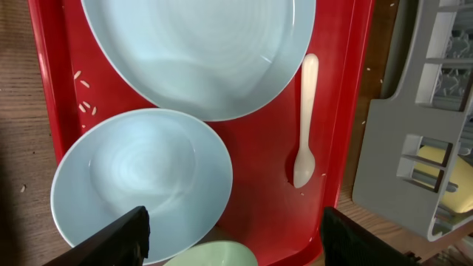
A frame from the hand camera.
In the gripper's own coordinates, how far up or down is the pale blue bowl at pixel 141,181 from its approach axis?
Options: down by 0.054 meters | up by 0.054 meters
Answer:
down by 0.054 meters
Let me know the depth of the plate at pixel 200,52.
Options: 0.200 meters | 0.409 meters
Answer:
0.200 meters
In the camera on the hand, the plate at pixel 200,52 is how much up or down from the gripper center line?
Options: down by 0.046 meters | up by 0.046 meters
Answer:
up by 0.046 meters
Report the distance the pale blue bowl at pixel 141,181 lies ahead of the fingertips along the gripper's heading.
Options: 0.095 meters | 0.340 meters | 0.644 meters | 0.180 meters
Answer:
0.095 meters
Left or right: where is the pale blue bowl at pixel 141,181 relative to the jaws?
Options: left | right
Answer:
left
